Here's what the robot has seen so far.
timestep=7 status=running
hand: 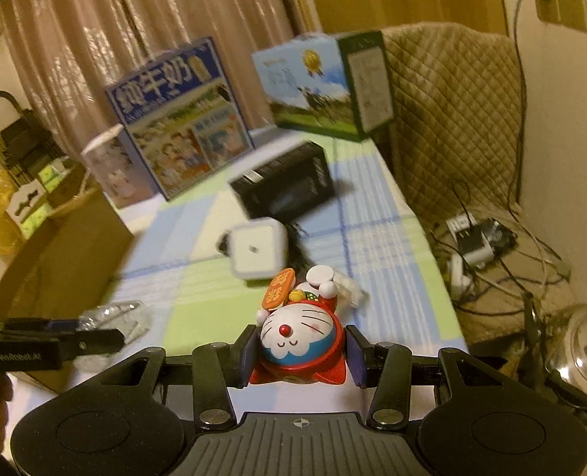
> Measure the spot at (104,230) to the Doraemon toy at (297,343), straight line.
19 inches
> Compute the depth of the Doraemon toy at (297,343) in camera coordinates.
5 inches
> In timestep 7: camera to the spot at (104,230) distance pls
18 inches
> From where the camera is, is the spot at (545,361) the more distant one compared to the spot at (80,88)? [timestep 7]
no
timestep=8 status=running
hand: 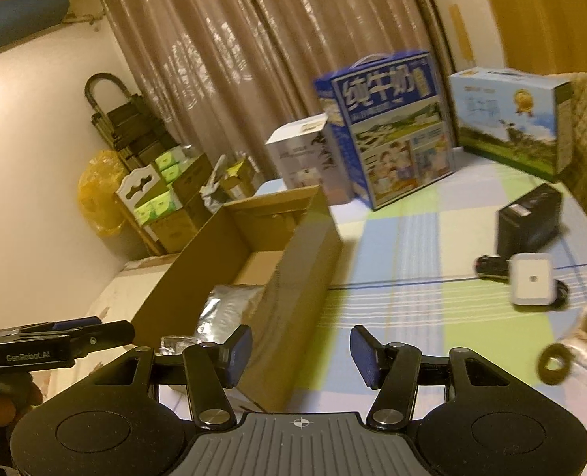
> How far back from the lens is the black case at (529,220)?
12 inches
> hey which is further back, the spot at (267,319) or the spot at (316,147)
the spot at (316,147)
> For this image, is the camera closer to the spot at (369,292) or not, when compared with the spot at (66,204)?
yes
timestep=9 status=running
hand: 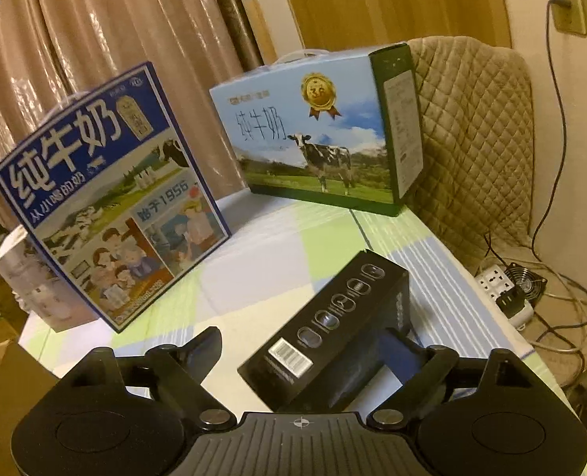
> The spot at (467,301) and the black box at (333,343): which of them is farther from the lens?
the spot at (467,301)
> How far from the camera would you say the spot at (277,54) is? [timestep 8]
54 inches
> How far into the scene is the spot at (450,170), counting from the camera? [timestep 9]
20 inches
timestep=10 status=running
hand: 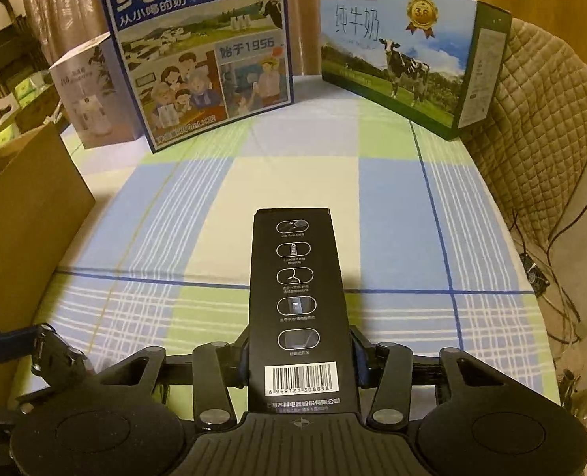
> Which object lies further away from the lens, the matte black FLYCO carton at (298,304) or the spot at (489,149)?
the spot at (489,149)
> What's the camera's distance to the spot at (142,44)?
10 inches
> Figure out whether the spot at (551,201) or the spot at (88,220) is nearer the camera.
the spot at (88,220)
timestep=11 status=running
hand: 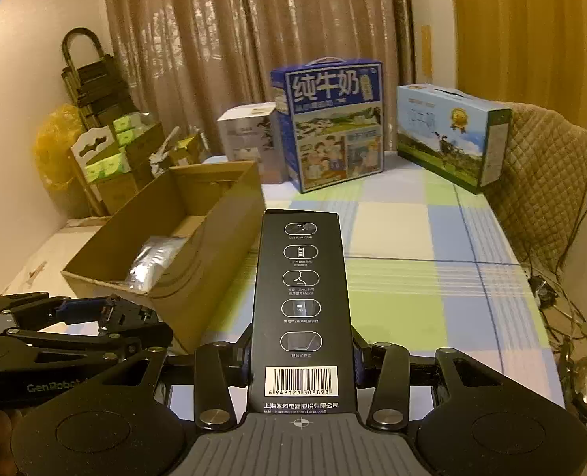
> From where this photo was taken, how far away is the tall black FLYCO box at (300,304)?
5 inches
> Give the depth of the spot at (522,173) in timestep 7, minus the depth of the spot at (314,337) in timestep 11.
22 inches
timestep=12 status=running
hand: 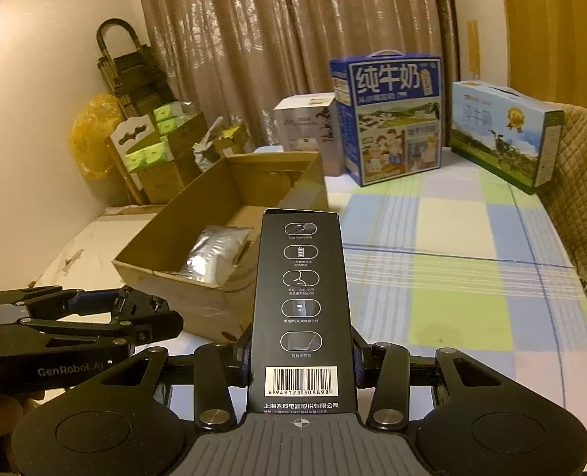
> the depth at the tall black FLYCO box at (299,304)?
5 inches
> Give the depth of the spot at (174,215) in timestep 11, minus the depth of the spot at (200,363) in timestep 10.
21 inches
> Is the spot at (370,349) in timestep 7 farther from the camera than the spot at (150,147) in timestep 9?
no
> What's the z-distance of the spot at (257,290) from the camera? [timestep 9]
13 inches
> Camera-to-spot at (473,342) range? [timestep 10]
7 inches
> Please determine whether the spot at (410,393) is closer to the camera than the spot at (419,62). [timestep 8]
yes
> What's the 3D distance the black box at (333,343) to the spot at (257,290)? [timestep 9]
7 inches
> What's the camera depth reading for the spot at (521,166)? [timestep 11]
25 inches
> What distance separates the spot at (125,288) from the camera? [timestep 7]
16 inches
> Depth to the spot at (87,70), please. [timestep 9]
37 inches
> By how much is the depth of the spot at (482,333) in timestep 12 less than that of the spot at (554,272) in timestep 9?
8 inches
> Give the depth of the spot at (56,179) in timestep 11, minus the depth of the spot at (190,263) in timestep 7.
33 inches
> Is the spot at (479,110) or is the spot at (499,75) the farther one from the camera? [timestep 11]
the spot at (499,75)
